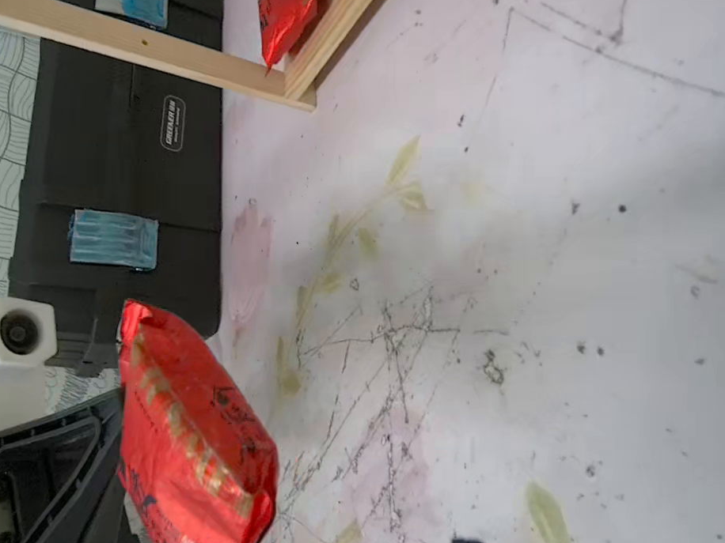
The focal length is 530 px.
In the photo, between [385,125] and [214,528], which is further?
[385,125]

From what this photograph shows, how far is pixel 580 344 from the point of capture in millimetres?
175

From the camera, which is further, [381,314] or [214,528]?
[381,314]

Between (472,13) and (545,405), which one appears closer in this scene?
(545,405)

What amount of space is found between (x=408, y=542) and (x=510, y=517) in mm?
63

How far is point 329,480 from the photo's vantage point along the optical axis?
0.986ft

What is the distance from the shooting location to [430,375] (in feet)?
0.772

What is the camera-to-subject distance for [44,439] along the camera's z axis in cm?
20.2

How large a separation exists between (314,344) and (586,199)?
19.6cm

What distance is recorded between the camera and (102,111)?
1.608 feet

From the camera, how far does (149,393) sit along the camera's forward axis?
0.161 meters

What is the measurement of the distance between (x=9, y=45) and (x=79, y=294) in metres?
0.440

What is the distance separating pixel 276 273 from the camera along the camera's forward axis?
398 mm

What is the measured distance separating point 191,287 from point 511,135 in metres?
0.367

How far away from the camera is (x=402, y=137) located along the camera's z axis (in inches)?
10.79

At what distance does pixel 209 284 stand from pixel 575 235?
15.57 inches

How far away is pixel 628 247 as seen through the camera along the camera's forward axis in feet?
0.539

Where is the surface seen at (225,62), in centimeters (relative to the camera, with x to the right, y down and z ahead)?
(-8.9, -12.6, 33.7)

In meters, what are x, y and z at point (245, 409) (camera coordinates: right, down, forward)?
(-0.036, 0.040, 0.161)

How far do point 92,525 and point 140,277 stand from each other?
30.0 centimetres

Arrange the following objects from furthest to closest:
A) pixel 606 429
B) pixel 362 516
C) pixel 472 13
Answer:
pixel 362 516
pixel 472 13
pixel 606 429

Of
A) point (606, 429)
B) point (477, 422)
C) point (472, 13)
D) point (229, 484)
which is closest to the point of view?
point (229, 484)

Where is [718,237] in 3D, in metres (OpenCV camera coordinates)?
(0.091, -0.008, 0.144)
